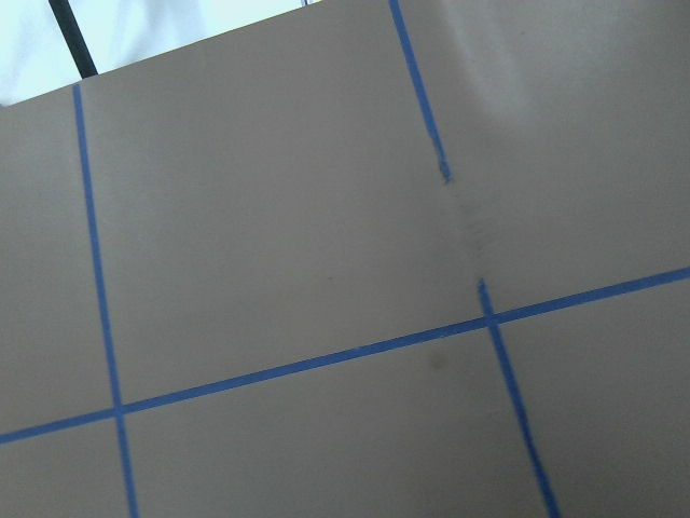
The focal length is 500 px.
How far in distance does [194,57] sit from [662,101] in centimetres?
50.9

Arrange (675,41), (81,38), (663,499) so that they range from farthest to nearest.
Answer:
(81,38), (675,41), (663,499)

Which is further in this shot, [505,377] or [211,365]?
[211,365]

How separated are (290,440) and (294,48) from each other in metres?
0.429

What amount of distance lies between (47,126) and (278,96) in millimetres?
297

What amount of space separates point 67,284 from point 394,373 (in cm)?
38.4

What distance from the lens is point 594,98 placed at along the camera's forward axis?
19.76 inches

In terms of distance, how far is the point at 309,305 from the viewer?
20.32 inches

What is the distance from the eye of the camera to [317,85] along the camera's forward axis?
56.0cm

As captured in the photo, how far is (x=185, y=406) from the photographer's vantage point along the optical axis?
0.521 metres

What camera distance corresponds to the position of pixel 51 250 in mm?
584

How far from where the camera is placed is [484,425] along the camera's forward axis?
1.527 feet

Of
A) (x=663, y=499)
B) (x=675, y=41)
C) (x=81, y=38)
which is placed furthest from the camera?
(x=81, y=38)

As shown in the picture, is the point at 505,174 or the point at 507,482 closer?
the point at 507,482

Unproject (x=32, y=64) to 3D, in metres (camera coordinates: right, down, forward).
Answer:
(-0.474, -0.300, 0.756)

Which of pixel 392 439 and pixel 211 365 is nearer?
pixel 392 439

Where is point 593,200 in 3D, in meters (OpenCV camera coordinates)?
(0.240, -0.060, 0.484)

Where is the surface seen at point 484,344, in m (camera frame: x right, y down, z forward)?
(0.133, 0.079, 0.478)

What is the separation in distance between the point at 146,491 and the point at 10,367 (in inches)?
8.56

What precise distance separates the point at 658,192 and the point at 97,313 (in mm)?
592

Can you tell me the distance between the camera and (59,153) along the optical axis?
0.606m

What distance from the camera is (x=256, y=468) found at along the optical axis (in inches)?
19.56

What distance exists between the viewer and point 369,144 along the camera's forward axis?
53.7 cm
